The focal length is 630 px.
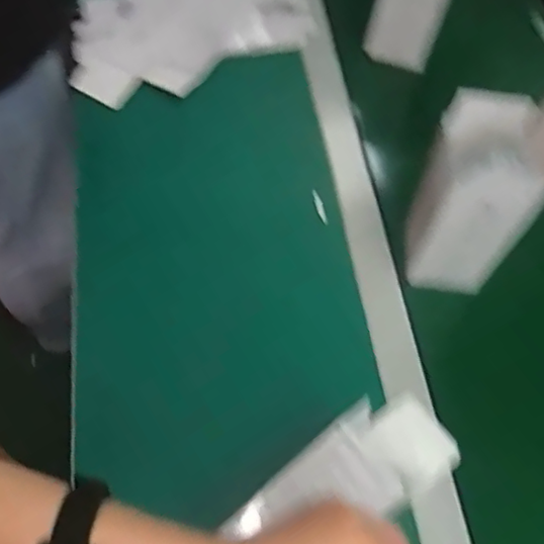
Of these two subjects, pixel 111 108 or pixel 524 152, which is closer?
pixel 524 152

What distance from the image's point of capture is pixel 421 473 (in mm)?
580

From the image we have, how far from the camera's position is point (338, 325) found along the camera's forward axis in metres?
0.695

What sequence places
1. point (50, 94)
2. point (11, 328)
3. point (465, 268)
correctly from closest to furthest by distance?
point (465, 268) < point (50, 94) < point (11, 328)

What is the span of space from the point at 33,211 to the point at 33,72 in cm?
24.3

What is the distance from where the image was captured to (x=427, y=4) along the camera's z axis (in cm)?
73.6

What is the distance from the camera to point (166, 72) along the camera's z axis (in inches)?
31.15

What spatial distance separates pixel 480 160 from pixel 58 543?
0.430m

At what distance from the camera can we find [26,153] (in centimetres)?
80.5

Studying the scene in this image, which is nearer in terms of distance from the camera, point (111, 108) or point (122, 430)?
point (122, 430)

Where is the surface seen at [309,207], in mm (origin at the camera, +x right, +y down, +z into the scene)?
(41, -72, 711)

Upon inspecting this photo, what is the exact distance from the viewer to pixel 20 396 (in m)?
1.417

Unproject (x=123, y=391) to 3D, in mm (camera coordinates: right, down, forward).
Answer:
(-163, 131, 685)

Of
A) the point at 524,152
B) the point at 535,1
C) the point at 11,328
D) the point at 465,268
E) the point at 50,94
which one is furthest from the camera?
the point at 11,328

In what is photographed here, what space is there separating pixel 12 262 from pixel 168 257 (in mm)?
484

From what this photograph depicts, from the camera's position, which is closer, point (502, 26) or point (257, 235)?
point (257, 235)

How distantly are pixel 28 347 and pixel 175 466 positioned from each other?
0.880 m

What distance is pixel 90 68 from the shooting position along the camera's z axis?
0.785 meters

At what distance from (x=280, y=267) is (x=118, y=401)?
9.09 inches

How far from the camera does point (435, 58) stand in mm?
1056

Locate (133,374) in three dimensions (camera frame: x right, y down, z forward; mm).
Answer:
(-152, 113, 690)

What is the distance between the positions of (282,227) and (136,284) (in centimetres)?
17.8

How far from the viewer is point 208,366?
2.288 ft
